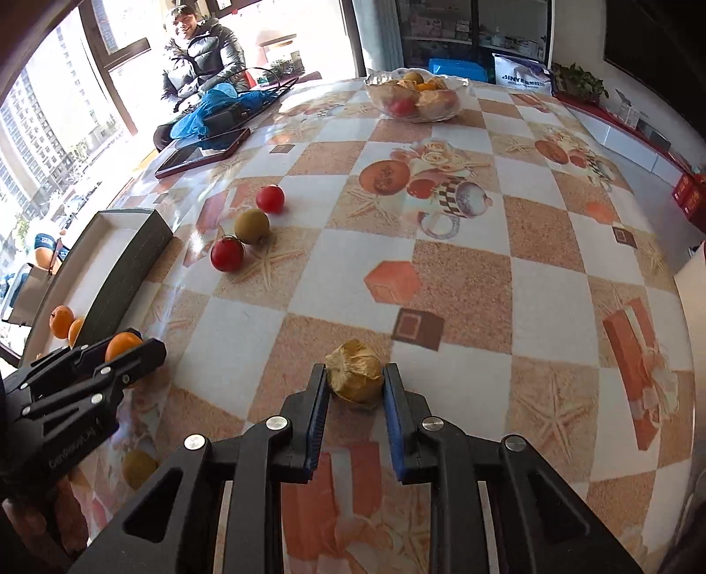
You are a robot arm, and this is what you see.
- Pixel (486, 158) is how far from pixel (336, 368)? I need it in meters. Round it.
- Roughly 0.23 m
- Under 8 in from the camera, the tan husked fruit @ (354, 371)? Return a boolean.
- True
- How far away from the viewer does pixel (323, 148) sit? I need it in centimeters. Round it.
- Roughly 25 cm
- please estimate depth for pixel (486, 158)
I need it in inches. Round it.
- Roughly 8 in
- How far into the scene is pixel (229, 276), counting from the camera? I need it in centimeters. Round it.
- Roughly 18 cm
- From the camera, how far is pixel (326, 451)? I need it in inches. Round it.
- Roughly 5 in
